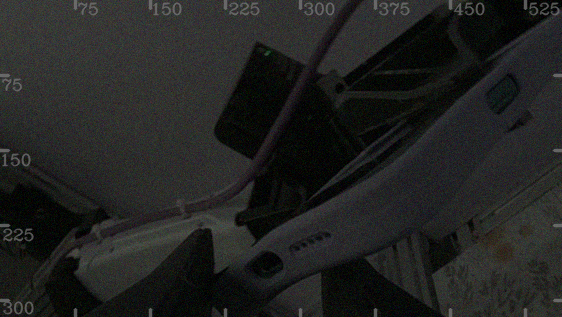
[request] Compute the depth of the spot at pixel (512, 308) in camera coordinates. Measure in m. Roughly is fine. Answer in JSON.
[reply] {"value_m": 0.59}
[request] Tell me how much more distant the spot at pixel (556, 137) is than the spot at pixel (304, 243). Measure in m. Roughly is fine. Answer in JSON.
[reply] {"value_m": 0.61}
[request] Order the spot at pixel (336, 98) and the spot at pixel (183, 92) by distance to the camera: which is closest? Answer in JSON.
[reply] {"value": "spot at pixel (336, 98)"}
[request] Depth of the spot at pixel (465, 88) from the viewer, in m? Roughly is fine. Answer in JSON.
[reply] {"value_m": 0.18}
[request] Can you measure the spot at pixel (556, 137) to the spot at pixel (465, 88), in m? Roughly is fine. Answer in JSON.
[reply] {"value_m": 0.63}
